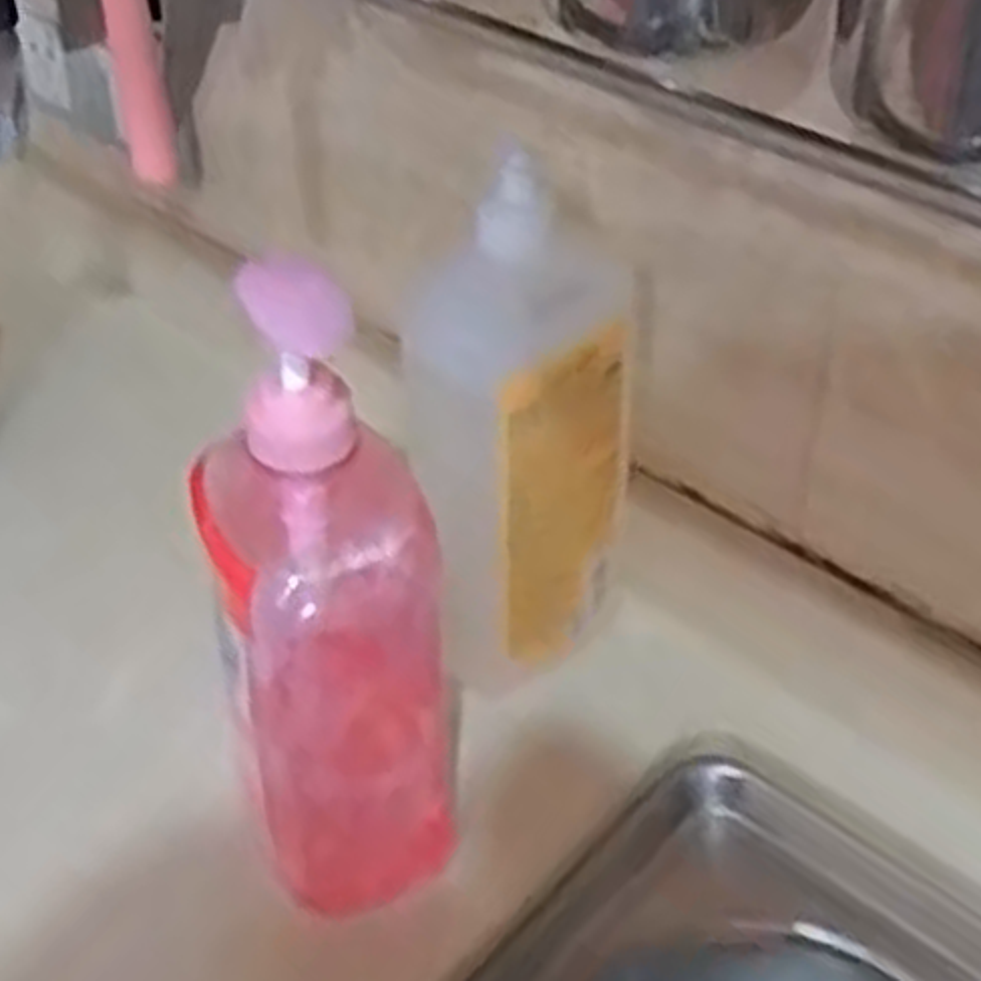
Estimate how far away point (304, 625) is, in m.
0.482
